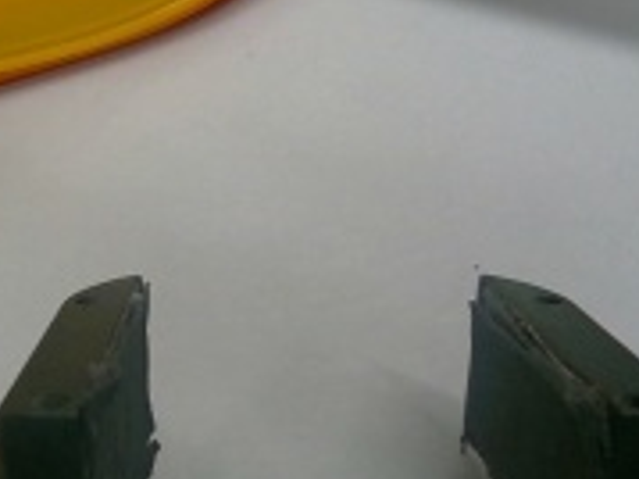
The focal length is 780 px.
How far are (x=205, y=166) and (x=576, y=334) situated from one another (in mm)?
90

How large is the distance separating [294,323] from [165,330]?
0.88 inches

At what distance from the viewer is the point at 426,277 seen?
137 mm

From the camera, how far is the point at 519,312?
0.294 feet

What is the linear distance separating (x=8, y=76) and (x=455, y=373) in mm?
118

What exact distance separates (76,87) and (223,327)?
73mm

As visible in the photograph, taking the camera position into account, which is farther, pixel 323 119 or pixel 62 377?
pixel 323 119

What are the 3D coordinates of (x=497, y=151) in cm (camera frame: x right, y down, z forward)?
(3.4, -1.7, 15.5)

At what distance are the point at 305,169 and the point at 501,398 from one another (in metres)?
0.075

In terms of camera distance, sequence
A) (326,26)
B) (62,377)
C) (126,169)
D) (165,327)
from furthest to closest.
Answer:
1. (326,26)
2. (126,169)
3. (165,327)
4. (62,377)

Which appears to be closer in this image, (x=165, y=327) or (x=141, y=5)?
(x=165, y=327)

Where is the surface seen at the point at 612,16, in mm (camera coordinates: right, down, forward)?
(63, -48, 178)

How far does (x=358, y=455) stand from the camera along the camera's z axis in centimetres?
11.7

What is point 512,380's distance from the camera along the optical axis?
0.087m

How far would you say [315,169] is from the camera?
0.153 m

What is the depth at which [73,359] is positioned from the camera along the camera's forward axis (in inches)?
3.03

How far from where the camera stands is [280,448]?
4.64 inches

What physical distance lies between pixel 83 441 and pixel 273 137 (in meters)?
0.100

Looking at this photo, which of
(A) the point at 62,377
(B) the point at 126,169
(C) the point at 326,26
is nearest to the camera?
(A) the point at 62,377

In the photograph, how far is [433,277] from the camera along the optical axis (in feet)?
0.450

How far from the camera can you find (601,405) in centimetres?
7.1

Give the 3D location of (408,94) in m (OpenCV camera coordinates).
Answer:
(0.018, -0.030, 0.165)

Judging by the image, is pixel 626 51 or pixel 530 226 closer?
pixel 530 226
